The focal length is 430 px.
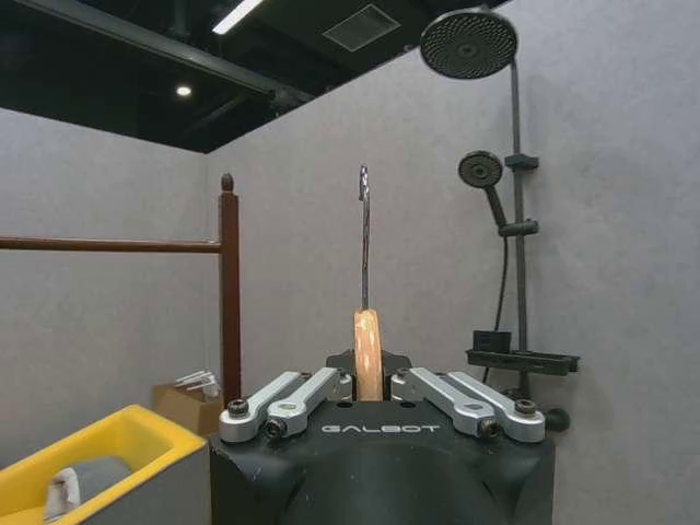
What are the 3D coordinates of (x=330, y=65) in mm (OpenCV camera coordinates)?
(-169, -2275, 4832)

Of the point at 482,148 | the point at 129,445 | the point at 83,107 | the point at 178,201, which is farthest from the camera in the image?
the point at 83,107

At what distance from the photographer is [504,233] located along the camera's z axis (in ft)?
4.059

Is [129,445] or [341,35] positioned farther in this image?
[341,35]

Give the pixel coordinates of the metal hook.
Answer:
[364,236]

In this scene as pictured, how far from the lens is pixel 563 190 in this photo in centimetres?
119.4

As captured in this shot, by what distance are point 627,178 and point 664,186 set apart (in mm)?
82

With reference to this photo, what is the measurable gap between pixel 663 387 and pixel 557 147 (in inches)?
26.57

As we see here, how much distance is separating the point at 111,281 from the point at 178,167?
0.729 meters

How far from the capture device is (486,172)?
1.154m

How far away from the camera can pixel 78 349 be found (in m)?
2.143

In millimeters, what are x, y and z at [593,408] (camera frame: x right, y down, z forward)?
(651, 374, 1123)

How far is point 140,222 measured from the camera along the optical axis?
2321 mm

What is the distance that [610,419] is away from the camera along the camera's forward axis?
1.093 m

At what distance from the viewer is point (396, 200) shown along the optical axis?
5.323 ft

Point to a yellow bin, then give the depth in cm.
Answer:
[104, 461], 168.8 cm

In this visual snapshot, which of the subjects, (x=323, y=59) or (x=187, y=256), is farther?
(x=323, y=59)

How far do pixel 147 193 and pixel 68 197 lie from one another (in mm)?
371

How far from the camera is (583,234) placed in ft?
3.789
